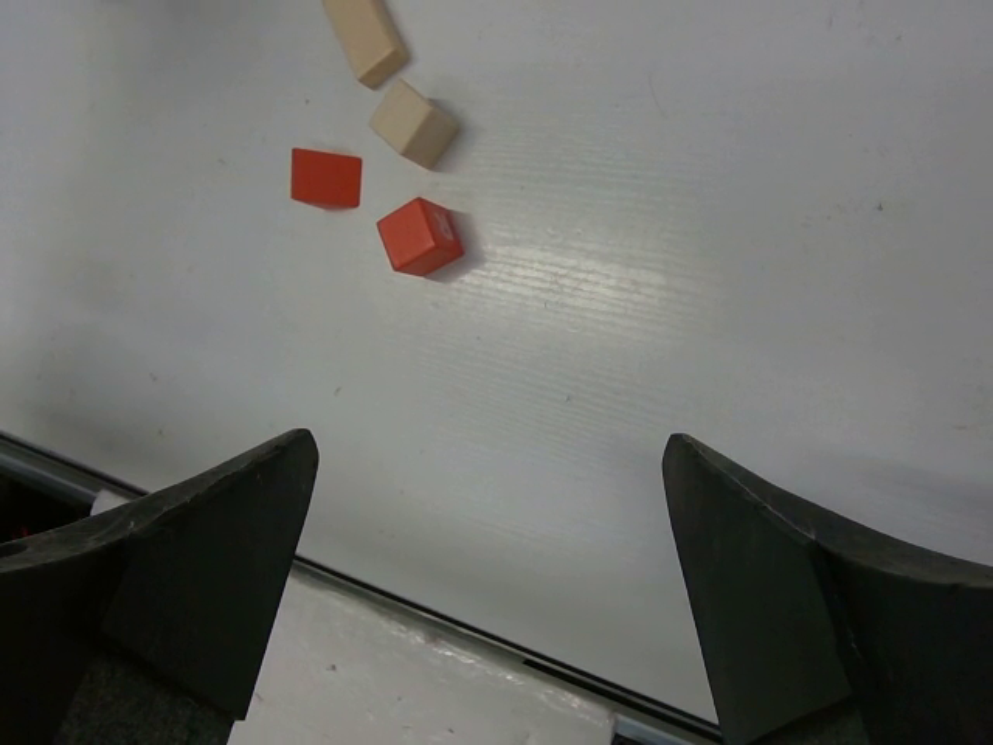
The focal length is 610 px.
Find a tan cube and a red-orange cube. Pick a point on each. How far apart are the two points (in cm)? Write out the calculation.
Tan cube: at (419, 131), depth: about 30.9 cm
Red-orange cube: at (419, 233), depth: about 30.8 cm
Gap across the image: about 5.3 cm
Depth gap = 30.9 - 30.8 = 0.1 cm
Total distance = sqrt(gap across the image^2 + depth gap^2) = sqrt(5.3^2 + 0.1^2) = 5.3 cm
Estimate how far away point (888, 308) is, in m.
0.254
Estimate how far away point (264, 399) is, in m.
0.391
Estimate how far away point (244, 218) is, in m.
0.394
